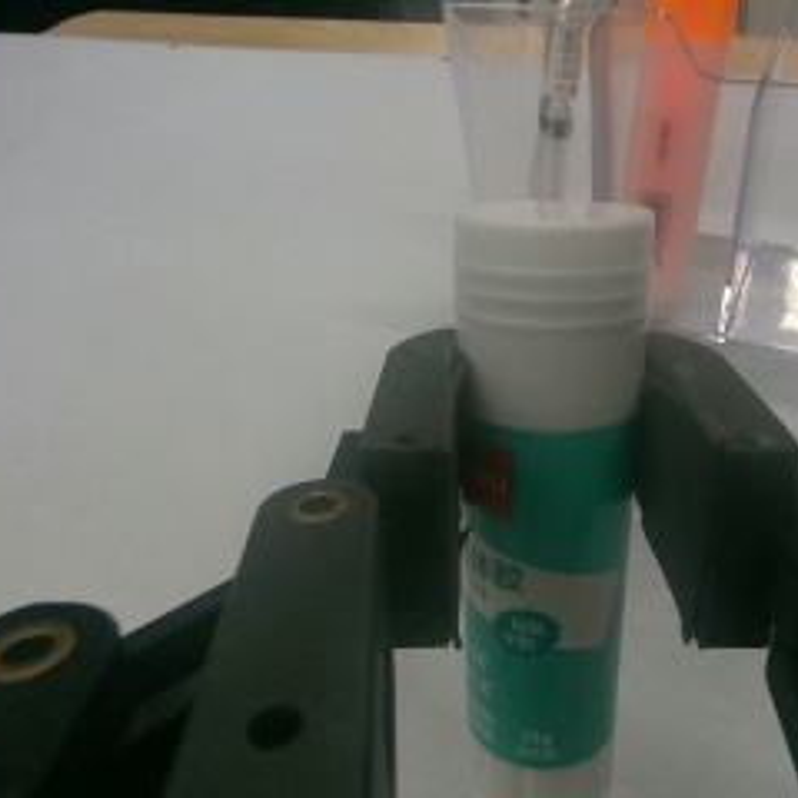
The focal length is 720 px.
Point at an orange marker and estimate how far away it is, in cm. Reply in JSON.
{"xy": [676, 94], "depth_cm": 18.0}
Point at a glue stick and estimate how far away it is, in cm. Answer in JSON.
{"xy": [550, 264], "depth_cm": 8.8}
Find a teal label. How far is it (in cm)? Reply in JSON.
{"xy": [543, 480], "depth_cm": 9.6}
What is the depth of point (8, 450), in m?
0.234
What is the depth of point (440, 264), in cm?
27.9
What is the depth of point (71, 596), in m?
0.193
